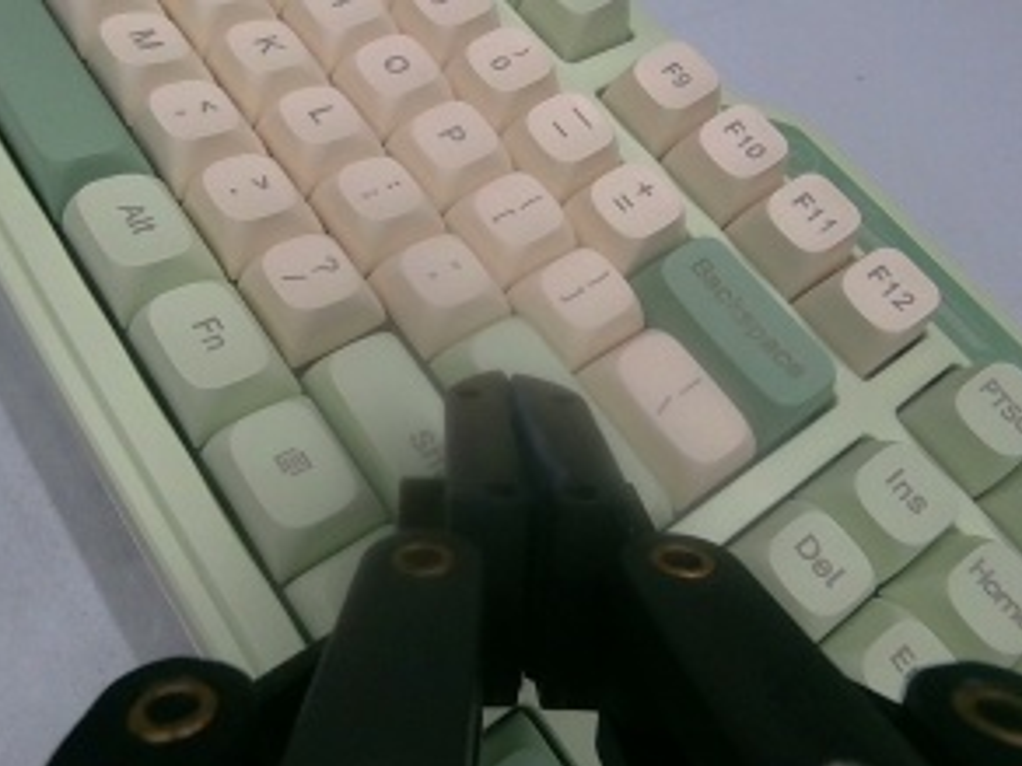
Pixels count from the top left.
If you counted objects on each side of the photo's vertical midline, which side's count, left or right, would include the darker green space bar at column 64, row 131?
Left
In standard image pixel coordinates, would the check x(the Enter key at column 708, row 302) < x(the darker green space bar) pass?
No
